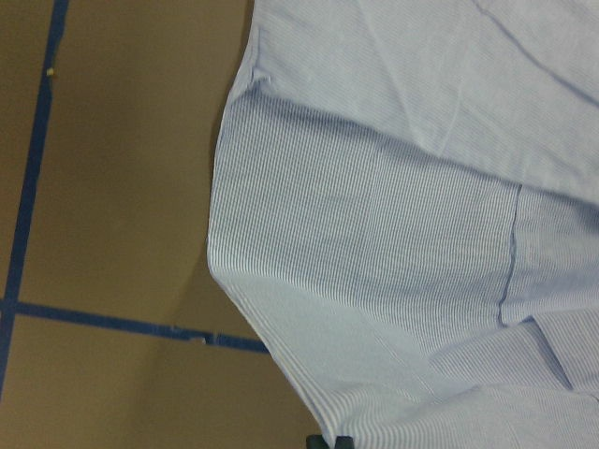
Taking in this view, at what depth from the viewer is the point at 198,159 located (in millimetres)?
338

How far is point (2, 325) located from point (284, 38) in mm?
302

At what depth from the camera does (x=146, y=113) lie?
329 mm

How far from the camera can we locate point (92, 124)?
1.059ft

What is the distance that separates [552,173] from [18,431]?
1.587 ft

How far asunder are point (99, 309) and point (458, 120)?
12.91 inches

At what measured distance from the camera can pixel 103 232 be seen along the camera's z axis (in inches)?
13.08

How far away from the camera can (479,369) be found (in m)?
0.36

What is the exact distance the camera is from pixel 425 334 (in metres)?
0.37

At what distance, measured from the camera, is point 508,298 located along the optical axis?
0.39 metres

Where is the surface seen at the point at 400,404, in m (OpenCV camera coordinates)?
(0.049, 0.088, 0.215)

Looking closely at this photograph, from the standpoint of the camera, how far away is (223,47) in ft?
1.09

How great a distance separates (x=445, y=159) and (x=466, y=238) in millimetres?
70

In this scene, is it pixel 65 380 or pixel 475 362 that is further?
pixel 475 362

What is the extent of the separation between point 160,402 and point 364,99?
0.29 m

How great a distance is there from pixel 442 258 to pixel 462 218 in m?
0.04

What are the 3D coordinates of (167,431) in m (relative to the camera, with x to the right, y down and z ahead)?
(-0.106, 0.163, 0.346)

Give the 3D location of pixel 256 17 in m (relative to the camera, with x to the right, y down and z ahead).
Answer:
(-0.033, -0.161, 0.333)

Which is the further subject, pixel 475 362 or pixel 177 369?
pixel 475 362

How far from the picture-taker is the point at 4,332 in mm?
319

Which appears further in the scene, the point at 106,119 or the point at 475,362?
the point at 475,362
